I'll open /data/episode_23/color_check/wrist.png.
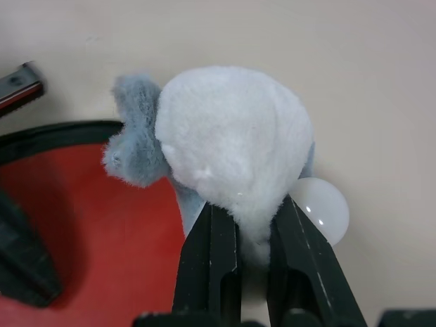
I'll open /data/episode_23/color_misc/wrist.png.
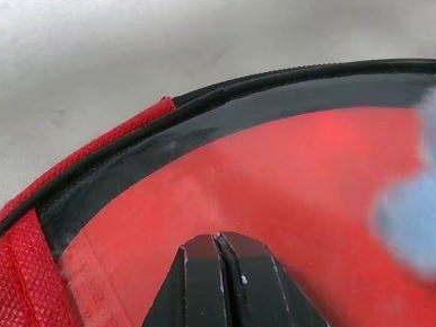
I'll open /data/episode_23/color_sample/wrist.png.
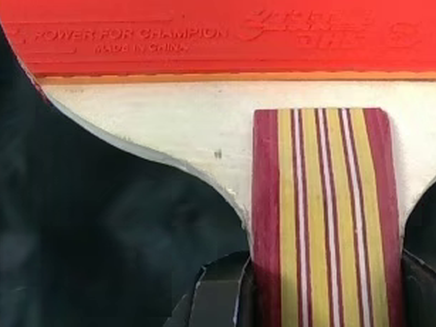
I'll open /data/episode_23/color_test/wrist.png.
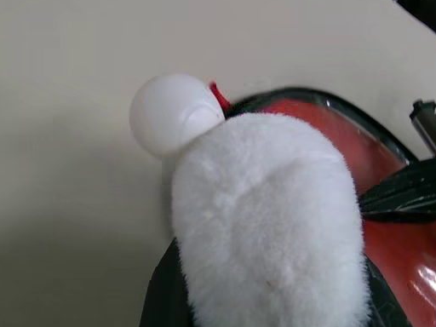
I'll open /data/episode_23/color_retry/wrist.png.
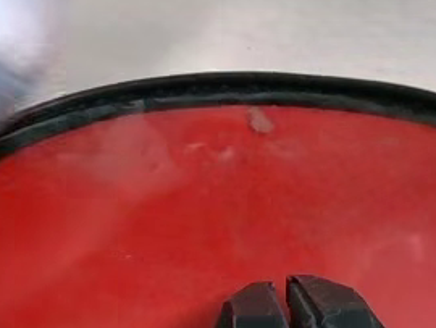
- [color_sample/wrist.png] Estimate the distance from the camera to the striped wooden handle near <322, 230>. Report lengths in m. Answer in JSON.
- {"result_m": 0.09}
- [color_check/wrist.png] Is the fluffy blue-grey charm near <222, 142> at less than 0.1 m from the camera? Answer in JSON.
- {"result": true}
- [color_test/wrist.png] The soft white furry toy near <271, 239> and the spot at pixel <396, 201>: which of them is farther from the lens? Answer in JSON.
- {"result": "spot at pixel <396, 201>"}
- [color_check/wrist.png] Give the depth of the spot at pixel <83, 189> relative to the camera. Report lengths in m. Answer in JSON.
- {"result_m": 0.16}
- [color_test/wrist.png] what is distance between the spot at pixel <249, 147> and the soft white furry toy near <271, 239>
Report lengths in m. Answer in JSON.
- {"result_m": 0.02}
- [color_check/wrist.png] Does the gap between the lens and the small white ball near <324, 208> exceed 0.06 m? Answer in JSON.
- {"result": true}
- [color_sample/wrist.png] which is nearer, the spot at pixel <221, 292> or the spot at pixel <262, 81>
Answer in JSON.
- {"result": "spot at pixel <221, 292>"}
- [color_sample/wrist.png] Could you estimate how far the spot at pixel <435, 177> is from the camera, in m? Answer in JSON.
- {"result_m": 0.10}
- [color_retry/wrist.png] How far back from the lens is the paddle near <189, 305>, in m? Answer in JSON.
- {"result_m": 0.11}
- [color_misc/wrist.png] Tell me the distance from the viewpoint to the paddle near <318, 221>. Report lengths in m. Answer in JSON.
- {"result_m": 0.11}
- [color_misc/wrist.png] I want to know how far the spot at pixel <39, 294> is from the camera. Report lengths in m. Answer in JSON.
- {"result_m": 0.10}
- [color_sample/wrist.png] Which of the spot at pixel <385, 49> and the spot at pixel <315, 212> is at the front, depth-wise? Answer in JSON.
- {"result": "spot at pixel <315, 212>"}
